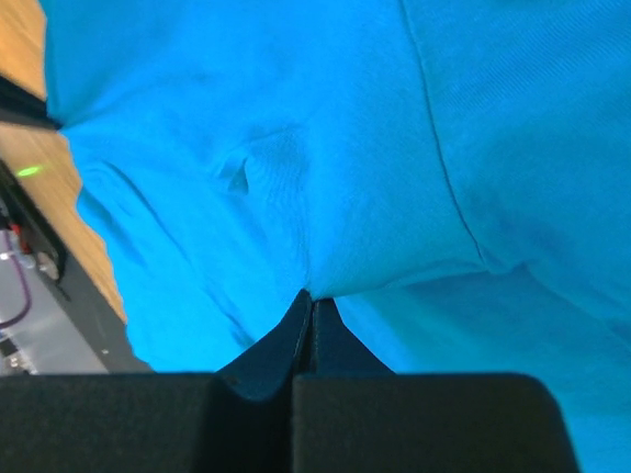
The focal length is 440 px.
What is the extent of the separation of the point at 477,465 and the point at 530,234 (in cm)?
10.5

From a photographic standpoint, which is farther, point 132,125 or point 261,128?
point 132,125

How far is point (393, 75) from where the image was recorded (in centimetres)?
12.5

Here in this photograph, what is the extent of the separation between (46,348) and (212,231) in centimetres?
51.5

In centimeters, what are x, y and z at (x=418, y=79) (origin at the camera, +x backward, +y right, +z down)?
(-12.3, 2.9, -4.5)

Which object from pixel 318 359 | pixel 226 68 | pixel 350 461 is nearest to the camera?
pixel 350 461

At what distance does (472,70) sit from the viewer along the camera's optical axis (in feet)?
0.374

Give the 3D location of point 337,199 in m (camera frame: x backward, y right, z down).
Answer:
(-0.146, 0.007, -0.013)

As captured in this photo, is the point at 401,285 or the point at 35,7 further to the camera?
the point at 35,7

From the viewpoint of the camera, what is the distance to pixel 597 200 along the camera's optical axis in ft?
0.354

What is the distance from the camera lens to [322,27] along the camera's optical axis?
13.1cm

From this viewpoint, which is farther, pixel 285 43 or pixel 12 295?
pixel 12 295

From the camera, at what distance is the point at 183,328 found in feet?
0.985

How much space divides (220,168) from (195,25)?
5.5cm

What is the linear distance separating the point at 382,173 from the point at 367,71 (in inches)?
1.21

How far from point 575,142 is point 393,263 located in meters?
0.062

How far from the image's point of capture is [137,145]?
0.712 feet

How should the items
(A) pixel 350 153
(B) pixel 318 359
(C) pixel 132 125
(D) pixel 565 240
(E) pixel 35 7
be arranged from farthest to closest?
(E) pixel 35 7 → (C) pixel 132 125 → (A) pixel 350 153 → (D) pixel 565 240 → (B) pixel 318 359

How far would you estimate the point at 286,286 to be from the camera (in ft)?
0.662

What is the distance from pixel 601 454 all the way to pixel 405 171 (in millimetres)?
113

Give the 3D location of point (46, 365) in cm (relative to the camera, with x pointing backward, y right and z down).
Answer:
(-64.8, -39.8, 19.2)

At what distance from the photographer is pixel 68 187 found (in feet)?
1.104

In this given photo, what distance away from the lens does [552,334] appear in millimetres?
130
